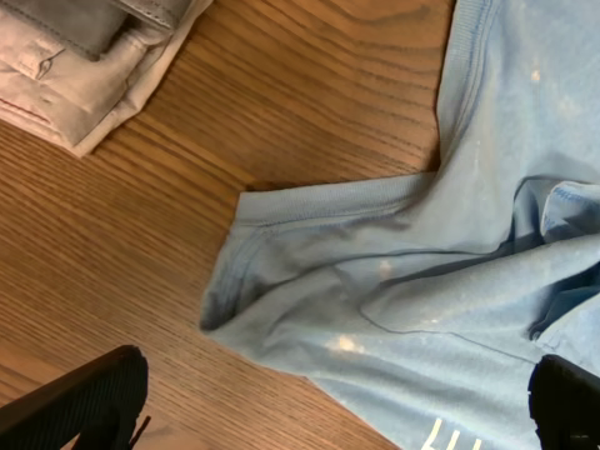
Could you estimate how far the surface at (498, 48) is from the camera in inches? The surface at (498, 48) has a depth from the camera of 7.9 inches.
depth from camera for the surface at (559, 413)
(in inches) Seen from the camera, the surface at (559, 413) lies at a depth of 3.1 inches.
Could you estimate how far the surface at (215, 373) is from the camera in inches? From where the picture was taken, the surface at (215, 373) is about 9.8 inches away.
